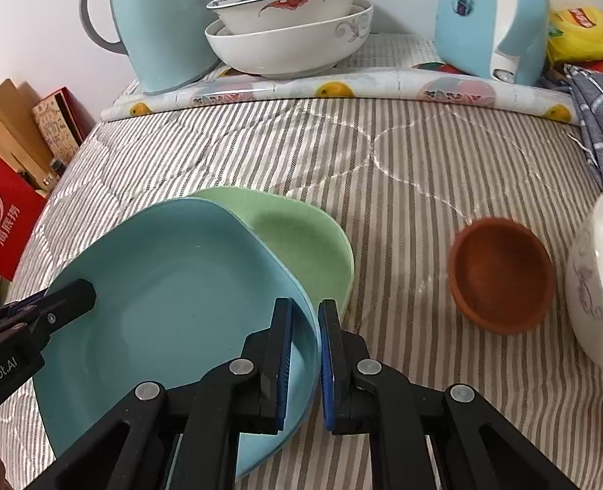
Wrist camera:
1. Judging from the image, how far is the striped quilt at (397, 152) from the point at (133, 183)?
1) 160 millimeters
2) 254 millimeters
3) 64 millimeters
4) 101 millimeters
2
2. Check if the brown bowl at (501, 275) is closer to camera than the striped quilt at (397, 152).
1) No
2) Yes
2
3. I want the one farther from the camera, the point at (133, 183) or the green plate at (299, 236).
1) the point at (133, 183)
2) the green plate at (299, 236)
1
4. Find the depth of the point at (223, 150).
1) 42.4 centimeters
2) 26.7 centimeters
2
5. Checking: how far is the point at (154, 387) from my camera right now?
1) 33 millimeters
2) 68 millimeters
2
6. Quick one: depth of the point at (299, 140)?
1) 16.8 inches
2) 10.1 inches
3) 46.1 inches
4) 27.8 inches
2
